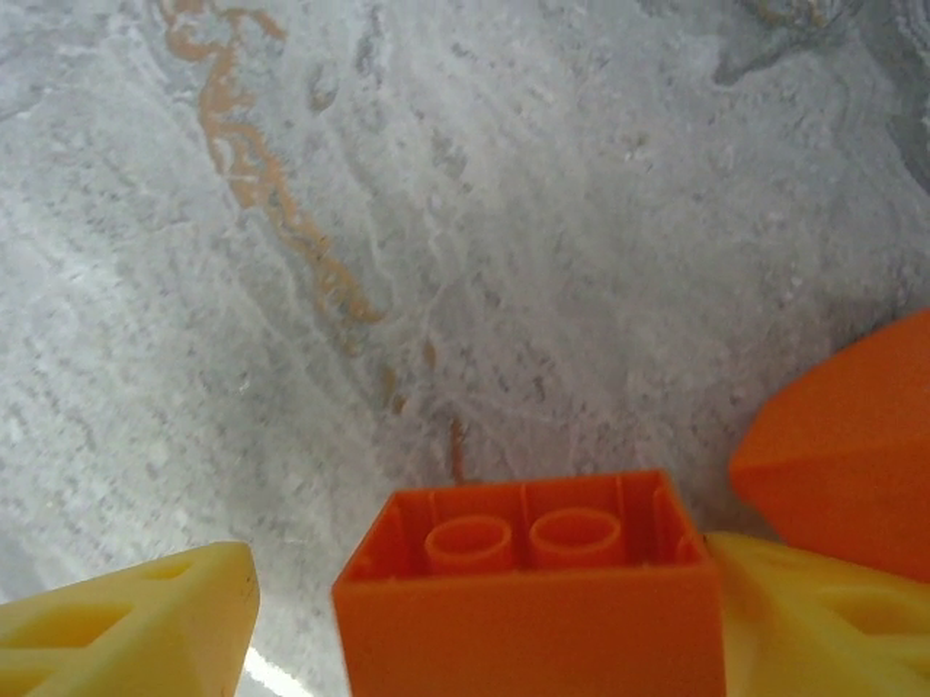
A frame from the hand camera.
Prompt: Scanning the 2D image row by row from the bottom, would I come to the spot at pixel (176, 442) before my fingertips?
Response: no

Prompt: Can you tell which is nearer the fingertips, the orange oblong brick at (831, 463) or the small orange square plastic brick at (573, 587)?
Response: the small orange square plastic brick

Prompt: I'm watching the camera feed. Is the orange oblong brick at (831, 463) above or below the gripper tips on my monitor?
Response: above

